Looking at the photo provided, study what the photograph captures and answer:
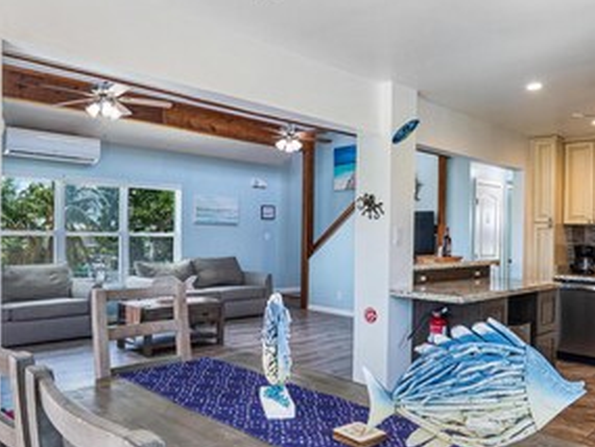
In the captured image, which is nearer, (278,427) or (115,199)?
(278,427)

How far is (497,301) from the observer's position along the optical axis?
13.4 feet

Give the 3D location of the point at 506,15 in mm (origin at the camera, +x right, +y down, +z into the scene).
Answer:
(1061, -1051, 2807)

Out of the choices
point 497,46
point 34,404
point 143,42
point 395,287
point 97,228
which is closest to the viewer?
point 34,404

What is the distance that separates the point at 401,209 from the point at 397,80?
3.11 feet

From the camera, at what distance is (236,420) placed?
1.45 m

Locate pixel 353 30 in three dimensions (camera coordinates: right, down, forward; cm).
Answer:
(31, -107, 307)

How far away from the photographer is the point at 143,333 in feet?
7.29

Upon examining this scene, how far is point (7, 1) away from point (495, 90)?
333cm

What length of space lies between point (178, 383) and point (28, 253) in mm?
6062

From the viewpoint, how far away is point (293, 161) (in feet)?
31.2

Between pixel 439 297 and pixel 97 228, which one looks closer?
pixel 439 297

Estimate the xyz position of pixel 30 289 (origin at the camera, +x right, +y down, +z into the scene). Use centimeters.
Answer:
(-301, 75, 620)

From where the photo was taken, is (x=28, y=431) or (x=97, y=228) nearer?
(x=28, y=431)

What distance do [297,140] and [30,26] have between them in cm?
523

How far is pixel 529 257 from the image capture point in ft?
19.0

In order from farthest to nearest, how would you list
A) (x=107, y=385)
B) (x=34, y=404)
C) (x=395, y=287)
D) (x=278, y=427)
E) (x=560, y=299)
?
(x=560, y=299) → (x=395, y=287) → (x=107, y=385) → (x=278, y=427) → (x=34, y=404)

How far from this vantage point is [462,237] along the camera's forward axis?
269 inches

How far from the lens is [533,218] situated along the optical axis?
585 cm

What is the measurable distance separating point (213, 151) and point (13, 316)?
3.75 m

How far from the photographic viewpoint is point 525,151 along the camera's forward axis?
5868 millimetres

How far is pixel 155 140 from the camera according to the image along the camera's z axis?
7648mm

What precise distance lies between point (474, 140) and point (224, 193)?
4.67 m
